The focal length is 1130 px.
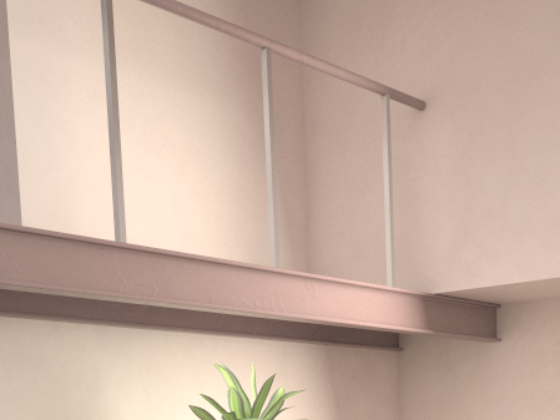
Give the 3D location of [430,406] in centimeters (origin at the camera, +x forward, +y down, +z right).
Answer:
(676, 112, 89)

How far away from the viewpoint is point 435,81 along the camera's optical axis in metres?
6.24

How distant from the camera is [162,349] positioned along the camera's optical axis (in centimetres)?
555

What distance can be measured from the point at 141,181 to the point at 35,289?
1648mm

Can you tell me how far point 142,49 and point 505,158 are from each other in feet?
5.92

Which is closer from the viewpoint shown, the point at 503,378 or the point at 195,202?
the point at 195,202

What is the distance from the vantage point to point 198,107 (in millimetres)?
6172

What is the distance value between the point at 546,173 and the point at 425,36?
3.41 feet

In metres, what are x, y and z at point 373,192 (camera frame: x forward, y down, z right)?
(6.41, -0.09, 0.50)

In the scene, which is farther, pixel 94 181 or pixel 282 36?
pixel 282 36

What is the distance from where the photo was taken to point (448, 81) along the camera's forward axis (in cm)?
618

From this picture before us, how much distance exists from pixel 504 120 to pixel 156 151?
5.58 feet

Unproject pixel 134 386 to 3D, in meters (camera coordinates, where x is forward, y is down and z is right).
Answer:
(5.37, 0.80, -0.69)

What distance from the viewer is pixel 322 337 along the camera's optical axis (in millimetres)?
6441

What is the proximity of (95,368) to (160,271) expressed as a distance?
2.66ft

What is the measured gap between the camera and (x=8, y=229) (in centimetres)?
415

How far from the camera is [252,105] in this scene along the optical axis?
255 inches

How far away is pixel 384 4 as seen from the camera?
6.52 metres

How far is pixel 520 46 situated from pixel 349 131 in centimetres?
108

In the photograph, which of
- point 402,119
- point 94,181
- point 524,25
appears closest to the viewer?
point 94,181

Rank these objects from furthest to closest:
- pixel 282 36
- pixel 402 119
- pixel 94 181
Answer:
pixel 282 36 → pixel 402 119 → pixel 94 181

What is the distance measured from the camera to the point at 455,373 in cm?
668

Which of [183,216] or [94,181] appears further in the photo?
[183,216]
